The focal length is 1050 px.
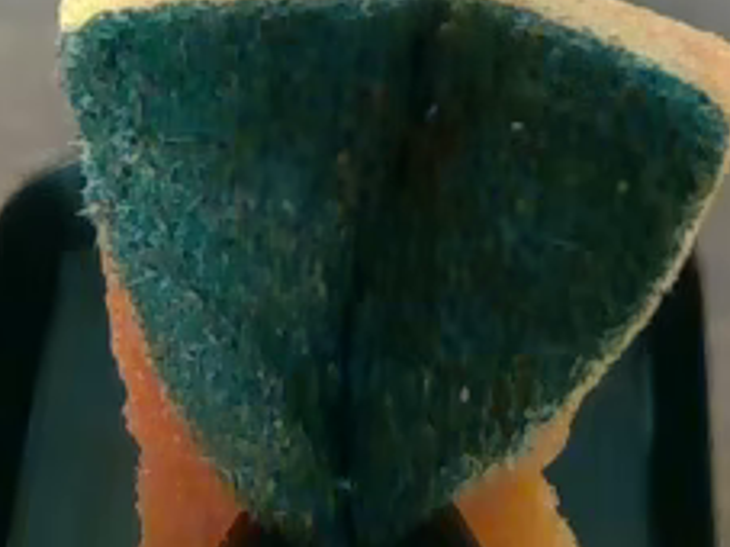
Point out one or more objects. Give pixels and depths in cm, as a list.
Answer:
- sponge (387, 255): 8.0 cm
- small tray (33, 545): 29.1 cm

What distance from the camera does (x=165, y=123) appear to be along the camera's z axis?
0.249 feet

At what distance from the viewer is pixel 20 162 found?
32.9 centimetres

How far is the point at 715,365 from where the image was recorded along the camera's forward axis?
303 mm

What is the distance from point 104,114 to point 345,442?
0.102 ft

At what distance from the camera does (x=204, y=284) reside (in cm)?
8.0

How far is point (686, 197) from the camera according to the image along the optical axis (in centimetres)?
8.0

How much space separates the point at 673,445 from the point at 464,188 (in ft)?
0.77

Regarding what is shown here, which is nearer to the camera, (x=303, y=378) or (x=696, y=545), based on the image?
(x=303, y=378)

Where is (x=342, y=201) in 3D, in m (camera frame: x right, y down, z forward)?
(-0.002, -0.005, 0.078)

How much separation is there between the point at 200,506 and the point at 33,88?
10.86 inches

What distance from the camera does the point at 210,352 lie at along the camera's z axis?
8.1 cm

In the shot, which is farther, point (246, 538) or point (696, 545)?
point (696, 545)

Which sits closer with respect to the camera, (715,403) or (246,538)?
(246,538)

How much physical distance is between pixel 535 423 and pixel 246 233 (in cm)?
2.8

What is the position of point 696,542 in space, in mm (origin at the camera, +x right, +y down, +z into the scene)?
(87, 69, 283)

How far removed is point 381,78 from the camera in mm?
75

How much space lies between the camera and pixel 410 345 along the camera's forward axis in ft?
0.27
